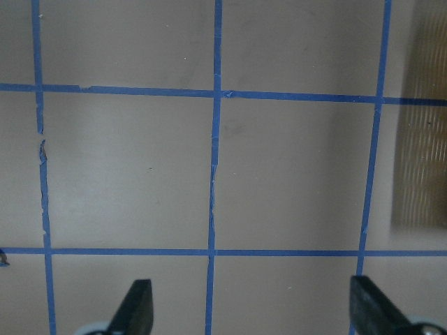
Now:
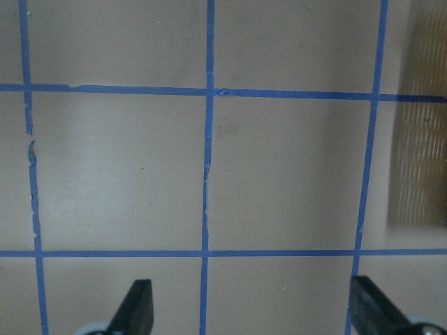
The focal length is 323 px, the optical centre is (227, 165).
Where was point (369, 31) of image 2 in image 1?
[373, 35]
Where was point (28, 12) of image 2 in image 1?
[40, 15]
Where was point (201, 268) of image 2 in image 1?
[207, 267]
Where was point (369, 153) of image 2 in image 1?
[373, 154]
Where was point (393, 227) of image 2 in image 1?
[397, 228]
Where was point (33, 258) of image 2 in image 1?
[43, 255]
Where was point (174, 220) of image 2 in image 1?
[180, 220]
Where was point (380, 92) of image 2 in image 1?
[384, 95]
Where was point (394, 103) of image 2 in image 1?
[398, 106]
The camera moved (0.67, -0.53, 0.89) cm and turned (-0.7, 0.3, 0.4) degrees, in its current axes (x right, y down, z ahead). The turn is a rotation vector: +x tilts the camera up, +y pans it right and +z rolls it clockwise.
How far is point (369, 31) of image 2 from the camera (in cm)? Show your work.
Same point in image 1: (373, 35)
Lens distortion: small
Corrected for the turn = (373, 35) rotated by (0.7, -0.3, -0.4) degrees = (371, 30)
Shift in x = 371 − 369 = 2 px, too small to triangulate
Depth ≈ 44.5 cm
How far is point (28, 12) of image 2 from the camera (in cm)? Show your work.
Same point in image 1: (40, 15)
Lens distortion: small
Corrected for the turn = (40, 15) rotated by (0.7, -0.3, -0.4) degrees = (36, 11)
Shift in x = 36 − 28 = 8 px, too small to triangulate
Depth ≈ 41.1 cm
